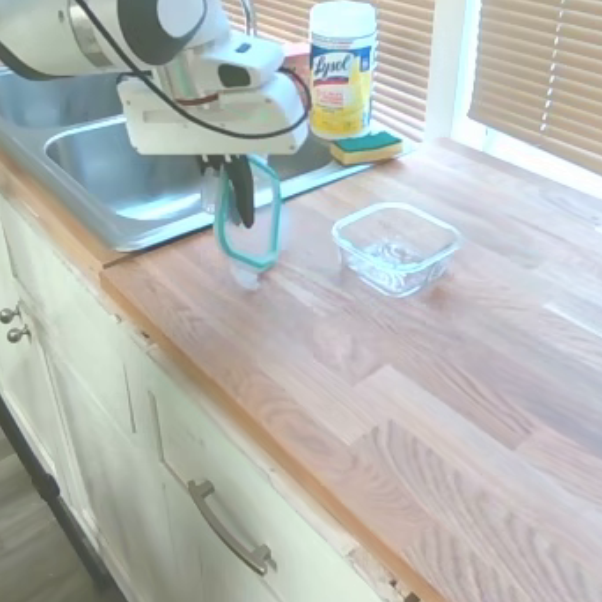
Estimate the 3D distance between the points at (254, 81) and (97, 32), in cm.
15.4
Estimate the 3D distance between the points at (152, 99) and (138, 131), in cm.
4.8
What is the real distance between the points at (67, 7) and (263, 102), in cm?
19.9
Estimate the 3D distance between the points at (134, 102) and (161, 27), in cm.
19.2
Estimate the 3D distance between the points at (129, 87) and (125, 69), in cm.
16.3
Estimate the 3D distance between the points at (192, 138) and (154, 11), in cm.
20.2
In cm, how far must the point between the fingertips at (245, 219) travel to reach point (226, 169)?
7.3
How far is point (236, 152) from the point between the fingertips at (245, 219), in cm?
9.7
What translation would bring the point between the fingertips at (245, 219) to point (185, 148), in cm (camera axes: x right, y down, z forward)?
-5.9, -7.5, -5.5
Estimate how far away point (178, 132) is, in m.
0.737
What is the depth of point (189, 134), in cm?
73.3
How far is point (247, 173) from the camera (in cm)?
76.6
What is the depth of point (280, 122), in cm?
68.1
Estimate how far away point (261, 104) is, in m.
0.684
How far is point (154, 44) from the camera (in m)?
0.559
